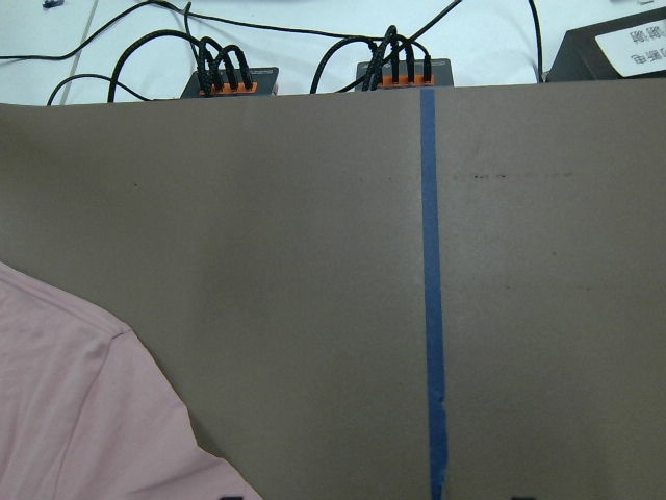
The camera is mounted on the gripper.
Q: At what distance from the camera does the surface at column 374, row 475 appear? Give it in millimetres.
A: 258mm
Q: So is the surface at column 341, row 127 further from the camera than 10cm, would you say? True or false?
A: true
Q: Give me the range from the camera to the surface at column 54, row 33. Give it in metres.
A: 0.582m
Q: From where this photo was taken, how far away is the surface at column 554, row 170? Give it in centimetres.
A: 31.8cm
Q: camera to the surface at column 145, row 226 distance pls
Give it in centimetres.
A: 33.4cm
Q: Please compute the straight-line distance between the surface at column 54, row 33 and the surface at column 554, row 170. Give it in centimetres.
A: 59.0cm
